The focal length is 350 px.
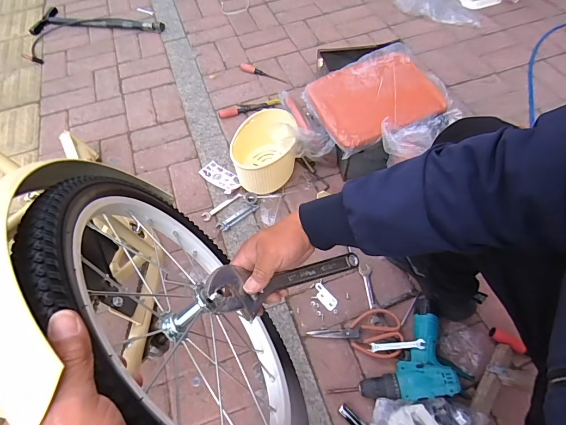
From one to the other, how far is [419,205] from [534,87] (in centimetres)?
108.5

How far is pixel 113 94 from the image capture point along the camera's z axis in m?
1.231

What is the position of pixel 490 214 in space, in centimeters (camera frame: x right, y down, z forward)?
(20.7, 0.0, 36.3)

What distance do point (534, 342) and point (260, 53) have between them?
4.139 ft

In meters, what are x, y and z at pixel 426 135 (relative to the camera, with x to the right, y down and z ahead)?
(0.338, -0.185, 0.837)

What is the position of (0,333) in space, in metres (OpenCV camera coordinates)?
(-0.179, 0.076, 0.217)

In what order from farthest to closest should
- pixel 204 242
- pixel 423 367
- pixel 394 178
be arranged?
pixel 423 367
pixel 204 242
pixel 394 178

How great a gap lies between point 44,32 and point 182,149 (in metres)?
0.937

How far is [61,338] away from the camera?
228 millimetres

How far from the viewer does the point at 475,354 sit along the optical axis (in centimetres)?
76.0

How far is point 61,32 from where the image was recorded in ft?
4.569

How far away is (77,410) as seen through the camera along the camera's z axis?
202 millimetres

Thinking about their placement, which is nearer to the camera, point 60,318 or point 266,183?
point 60,318

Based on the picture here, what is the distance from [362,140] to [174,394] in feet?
2.325

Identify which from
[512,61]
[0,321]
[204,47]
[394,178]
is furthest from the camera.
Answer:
[204,47]

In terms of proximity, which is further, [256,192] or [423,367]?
[256,192]

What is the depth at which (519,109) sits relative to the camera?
1115 mm

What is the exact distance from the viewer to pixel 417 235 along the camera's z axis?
1.345 ft

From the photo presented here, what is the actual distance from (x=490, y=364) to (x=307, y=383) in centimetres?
36.9

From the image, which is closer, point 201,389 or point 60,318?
point 60,318

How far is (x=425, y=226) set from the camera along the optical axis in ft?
1.317

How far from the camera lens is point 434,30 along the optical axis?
1331 millimetres

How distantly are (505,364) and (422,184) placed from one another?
1.826ft
